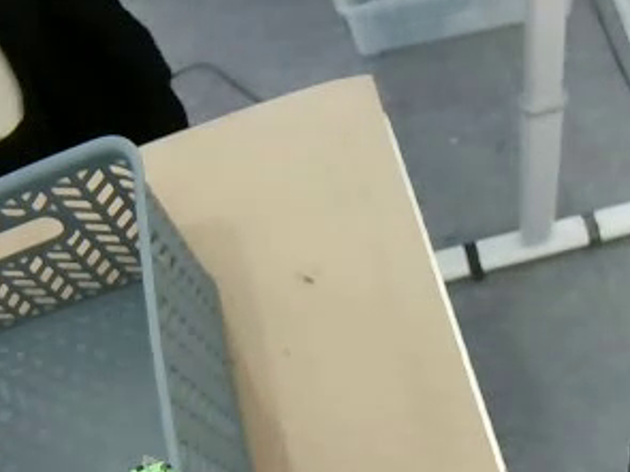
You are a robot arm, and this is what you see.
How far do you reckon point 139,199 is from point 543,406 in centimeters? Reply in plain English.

It comes to 107.0 cm.

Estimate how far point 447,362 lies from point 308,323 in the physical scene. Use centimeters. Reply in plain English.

roughly 8.3 cm

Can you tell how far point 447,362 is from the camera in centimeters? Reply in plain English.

I'd estimate 41.3 cm.

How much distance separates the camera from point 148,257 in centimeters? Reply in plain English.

Close to 34.1 cm.

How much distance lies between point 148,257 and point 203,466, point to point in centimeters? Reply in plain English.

Close to 9.4 cm.

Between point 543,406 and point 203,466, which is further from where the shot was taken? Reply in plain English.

Looks like point 543,406.

